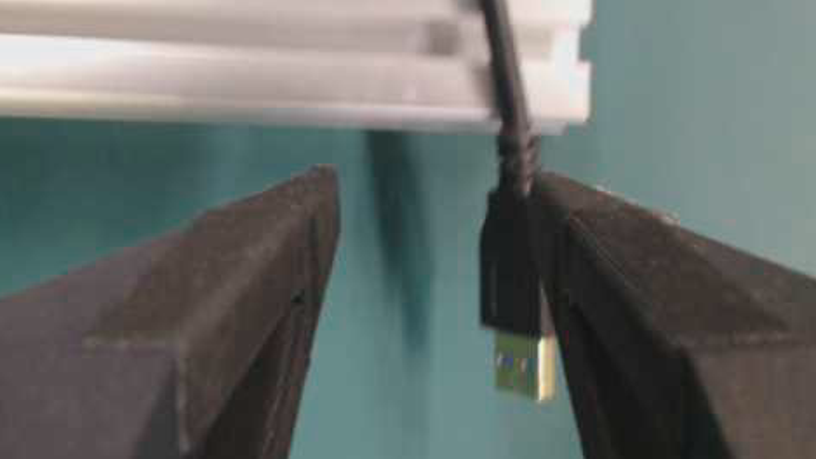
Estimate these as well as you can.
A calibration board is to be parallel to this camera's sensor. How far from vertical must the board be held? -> 83°.
